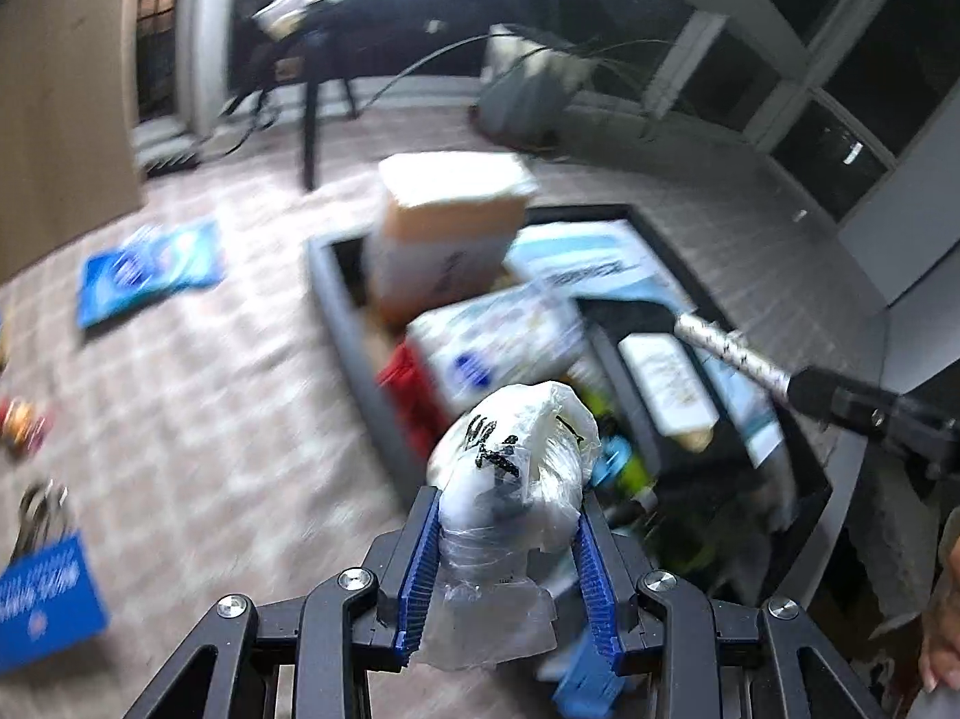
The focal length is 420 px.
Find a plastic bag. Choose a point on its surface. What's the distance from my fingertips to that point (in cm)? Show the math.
Where the fingertips would meet: at (505, 496), depth ~ 13.1 cm
Plastic bag: at (510, 466), depth ~ 10.2 cm
Forward = object depth - fingertip depth = 10.2 - 13.1 = -2.9 cm
Right of the fingertips ~ 0.1 cm
Down from the fingertips ~ -1.5 cm
Distance = sqrt(forward**2 + right**2 + down**2) = sqrt((-2.9)**2 + 0.1**2 + (-1.5)**2) = 3.3 cm
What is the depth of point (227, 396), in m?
0.22
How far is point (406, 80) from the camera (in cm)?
46.4
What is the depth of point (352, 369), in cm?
20.9
